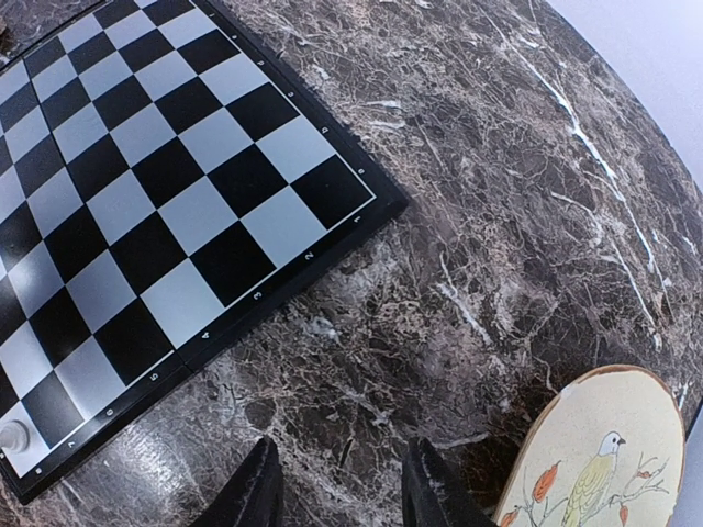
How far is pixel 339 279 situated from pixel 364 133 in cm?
9.3

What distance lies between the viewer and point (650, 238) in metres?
0.251

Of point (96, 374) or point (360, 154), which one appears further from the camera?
point (360, 154)

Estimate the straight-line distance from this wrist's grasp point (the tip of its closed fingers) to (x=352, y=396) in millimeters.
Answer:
96

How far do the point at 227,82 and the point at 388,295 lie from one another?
0.156 meters

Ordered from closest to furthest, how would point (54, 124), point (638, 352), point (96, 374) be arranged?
1. point (96, 374)
2. point (54, 124)
3. point (638, 352)

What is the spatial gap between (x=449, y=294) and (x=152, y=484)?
0.197 meters

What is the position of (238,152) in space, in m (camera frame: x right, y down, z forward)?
(-0.055, -0.060, 0.191)

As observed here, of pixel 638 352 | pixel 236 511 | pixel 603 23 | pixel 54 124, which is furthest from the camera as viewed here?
pixel 603 23

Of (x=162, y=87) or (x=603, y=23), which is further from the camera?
(x=603, y=23)

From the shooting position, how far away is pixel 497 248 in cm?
22.1

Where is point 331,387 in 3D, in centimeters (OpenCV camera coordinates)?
(-0.5, 6.3, 18.8)

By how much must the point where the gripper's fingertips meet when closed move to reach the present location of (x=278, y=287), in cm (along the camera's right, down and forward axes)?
(-3.1, -4.1, 8.6)

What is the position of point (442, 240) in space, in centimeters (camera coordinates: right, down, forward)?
(5.9, -1.4, 21.6)

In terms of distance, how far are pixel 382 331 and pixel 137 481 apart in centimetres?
15.9

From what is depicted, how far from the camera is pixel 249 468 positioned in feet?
0.247

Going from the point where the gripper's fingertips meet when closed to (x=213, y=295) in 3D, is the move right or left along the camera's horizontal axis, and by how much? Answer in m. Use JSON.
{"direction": "left", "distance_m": 0.061}

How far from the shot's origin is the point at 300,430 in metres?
0.180

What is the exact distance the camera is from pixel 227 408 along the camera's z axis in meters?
0.177

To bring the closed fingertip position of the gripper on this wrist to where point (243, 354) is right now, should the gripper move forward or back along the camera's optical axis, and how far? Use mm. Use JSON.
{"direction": "forward", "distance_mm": 91}

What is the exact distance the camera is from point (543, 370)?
0.208 metres

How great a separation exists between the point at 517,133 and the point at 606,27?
0.241 m

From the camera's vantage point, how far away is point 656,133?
28.9cm

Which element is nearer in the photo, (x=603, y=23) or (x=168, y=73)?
(x=168, y=73)

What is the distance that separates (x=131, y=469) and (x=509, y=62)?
39.3 cm

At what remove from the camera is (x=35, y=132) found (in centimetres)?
17.3

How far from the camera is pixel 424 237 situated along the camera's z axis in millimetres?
214
